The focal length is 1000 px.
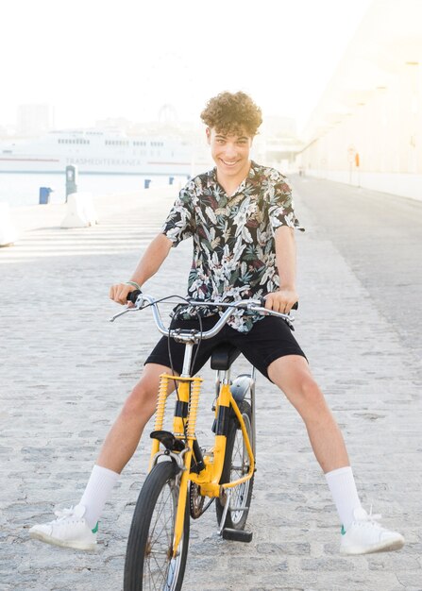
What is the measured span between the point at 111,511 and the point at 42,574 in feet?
2.37

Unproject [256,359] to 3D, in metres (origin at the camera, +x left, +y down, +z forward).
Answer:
(-0.16, 0.23, 3.63)

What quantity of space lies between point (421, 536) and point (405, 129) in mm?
45341

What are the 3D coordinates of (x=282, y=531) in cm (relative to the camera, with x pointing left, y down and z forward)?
(-30, 99, 416)

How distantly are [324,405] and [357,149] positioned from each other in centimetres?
7187

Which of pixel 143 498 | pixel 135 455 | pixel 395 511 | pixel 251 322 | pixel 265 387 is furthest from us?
pixel 265 387

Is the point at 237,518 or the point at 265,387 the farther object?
the point at 265,387

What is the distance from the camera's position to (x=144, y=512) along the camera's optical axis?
300 cm

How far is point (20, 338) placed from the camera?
29.8ft

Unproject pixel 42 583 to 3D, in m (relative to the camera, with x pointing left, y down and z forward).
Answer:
(0.61, 1.05, 3.63)

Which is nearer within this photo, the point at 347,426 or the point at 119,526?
the point at 119,526

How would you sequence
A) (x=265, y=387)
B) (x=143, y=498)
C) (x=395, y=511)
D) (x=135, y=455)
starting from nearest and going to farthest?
(x=143, y=498), (x=395, y=511), (x=135, y=455), (x=265, y=387)

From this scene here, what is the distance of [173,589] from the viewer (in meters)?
3.25

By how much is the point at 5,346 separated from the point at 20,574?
512 centimetres

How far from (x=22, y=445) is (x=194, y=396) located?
248cm

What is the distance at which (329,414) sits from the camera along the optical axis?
11.5 feet

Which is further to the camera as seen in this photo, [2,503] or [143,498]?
[2,503]

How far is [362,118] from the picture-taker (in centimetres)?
7150

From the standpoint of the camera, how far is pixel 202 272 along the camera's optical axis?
3793 millimetres

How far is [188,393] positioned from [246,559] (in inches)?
36.1

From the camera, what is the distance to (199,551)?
13.0ft

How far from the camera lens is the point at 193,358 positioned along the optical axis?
3.64 metres

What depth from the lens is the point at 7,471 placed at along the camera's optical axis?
5.00 meters
